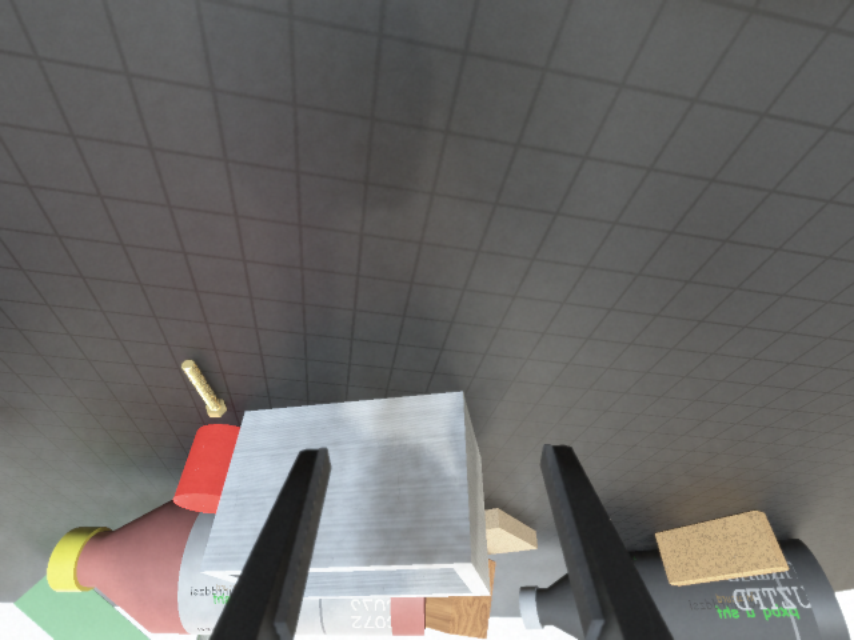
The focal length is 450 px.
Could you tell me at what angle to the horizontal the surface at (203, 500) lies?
About 1 deg.
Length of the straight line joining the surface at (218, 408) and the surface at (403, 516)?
About 79 millimeters.
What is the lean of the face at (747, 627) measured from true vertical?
About 34 deg.
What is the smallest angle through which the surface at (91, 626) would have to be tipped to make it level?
About 90 deg.
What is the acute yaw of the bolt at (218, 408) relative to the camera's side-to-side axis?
About 87 deg.
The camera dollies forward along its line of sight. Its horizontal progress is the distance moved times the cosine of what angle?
About 39 deg.
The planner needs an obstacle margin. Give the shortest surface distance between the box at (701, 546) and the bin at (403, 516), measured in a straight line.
About 185 millimeters.
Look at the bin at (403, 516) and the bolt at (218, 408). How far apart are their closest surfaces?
About 8 millimeters.
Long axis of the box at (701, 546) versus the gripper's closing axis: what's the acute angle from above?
About 54 deg.
